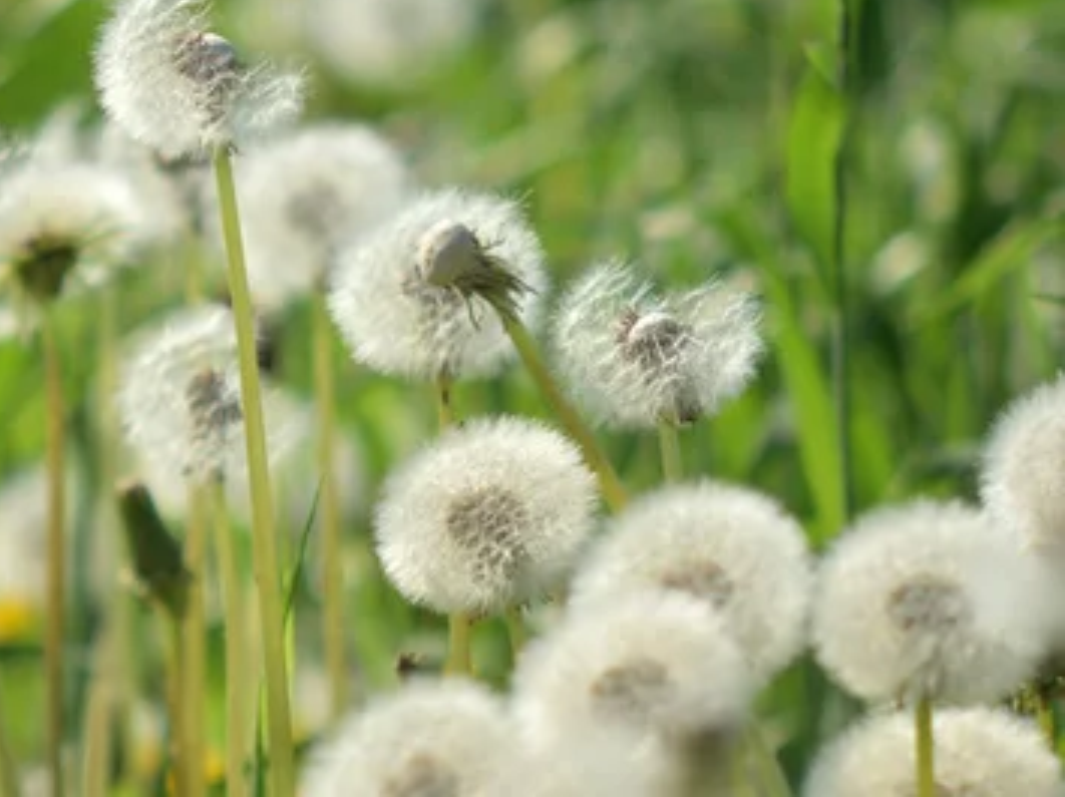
will need to grip the dandelion stem seen at [564, 410], how wide is it -> 0.004 m
For my lab report, what is the width of the dandelion seed seen at [928, 609]? -> 0.041 m
Report the depth value at the dandelion stem seen at [564, 410]. -> 0.722 m
